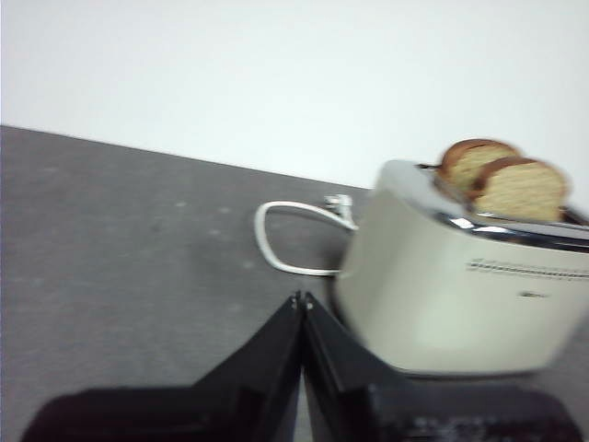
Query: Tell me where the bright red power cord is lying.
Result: The cord is white, not red; it's on the counter beside the toaster
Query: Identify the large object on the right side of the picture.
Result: It is a cream-coloured toaster.
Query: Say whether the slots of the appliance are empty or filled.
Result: Filled with bread
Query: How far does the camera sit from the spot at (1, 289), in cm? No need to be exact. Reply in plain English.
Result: By my estimate, the spot at (1, 289) is 38cm from the camera.
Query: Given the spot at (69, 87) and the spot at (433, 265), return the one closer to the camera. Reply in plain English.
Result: Checking the spot at (69, 87) against the spot at (433, 265), the one with less depth is the spot at (433, 265).
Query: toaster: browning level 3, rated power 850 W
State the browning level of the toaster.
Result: 3
